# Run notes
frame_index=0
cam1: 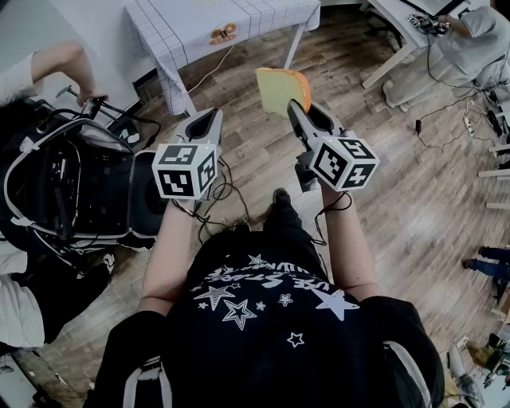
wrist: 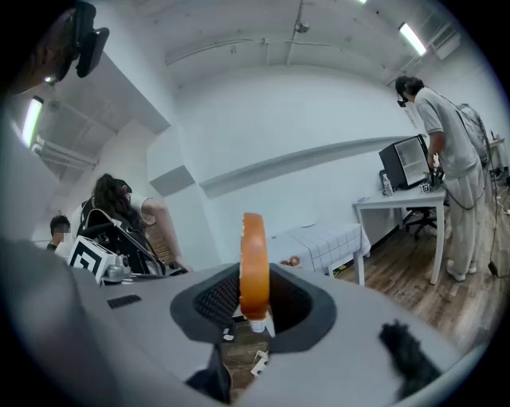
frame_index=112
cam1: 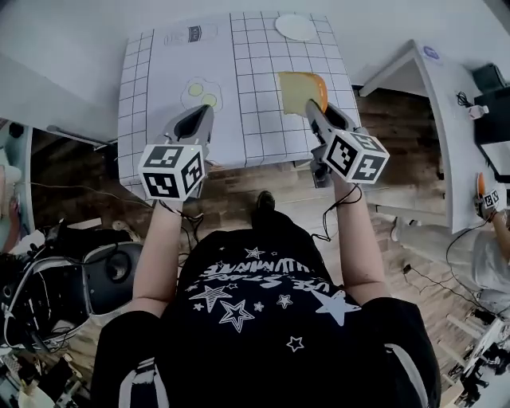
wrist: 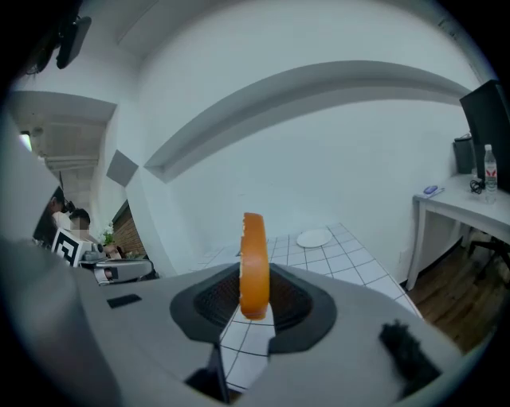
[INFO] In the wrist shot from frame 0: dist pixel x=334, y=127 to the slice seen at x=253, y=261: 161 centimeters
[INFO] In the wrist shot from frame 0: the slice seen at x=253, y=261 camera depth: 9 centimeters
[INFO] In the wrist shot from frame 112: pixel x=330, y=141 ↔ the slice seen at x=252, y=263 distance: 63 centimeters
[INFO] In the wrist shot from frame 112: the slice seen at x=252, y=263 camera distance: 9 centimeters
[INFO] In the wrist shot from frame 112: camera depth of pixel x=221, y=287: 7 centimeters
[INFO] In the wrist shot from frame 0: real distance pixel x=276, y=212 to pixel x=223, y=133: 93 centimeters
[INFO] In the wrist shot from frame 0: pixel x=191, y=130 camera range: 104 centimeters
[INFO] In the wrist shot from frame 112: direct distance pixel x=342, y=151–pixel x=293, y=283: 63 centimeters
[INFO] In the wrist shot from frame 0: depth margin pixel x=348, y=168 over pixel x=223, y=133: 17 centimeters
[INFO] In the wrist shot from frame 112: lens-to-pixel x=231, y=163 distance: 64 centimeters
